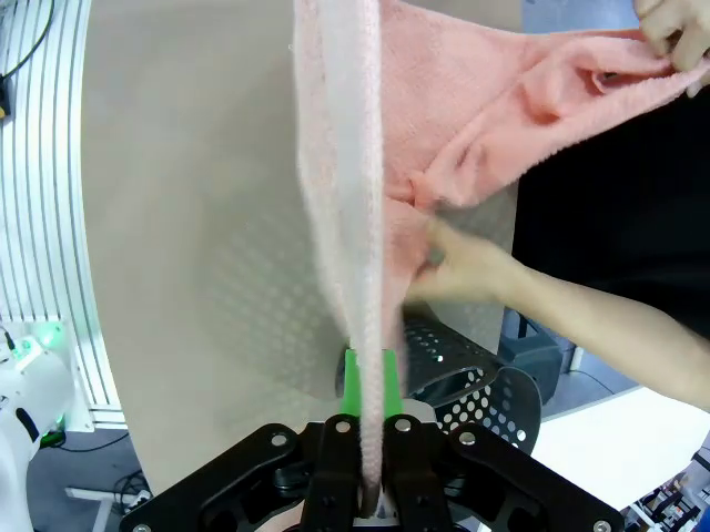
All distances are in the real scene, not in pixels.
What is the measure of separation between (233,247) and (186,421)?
0.281 metres

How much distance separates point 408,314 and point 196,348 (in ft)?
0.974

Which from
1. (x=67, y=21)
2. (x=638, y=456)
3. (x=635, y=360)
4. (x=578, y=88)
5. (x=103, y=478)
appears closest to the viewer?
(x=635, y=360)

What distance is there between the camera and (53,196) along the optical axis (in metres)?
0.524

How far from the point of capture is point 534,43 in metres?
0.452

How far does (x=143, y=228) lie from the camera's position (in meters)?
0.452

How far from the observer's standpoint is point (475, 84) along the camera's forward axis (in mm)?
483

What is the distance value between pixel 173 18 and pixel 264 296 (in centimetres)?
38.0

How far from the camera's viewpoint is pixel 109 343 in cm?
47.9

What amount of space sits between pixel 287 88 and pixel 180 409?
0.470 m

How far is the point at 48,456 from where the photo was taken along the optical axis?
143.9 centimetres

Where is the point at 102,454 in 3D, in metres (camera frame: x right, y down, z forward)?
(-1.213, 0.868, 1.503)

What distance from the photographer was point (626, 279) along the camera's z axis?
42.6 centimetres

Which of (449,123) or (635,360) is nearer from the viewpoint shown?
(635,360)

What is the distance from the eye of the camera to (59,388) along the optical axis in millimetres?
561

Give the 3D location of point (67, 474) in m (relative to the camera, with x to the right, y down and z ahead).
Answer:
(-1.494, 1.041, 1.487)

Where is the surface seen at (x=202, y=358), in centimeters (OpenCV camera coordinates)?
(-21.3, 11.8, 51.8)

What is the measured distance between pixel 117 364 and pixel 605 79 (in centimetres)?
74.5

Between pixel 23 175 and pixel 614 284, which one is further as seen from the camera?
pixel 23 175

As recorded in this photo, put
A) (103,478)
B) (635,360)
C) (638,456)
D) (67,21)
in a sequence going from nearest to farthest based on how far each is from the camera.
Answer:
(635,360) < (67,21) < (638,456) < (103,478)

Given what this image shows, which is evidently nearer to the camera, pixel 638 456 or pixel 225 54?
pixel 225 54

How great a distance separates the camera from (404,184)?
49.8cm

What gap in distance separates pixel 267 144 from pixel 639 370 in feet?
1.649
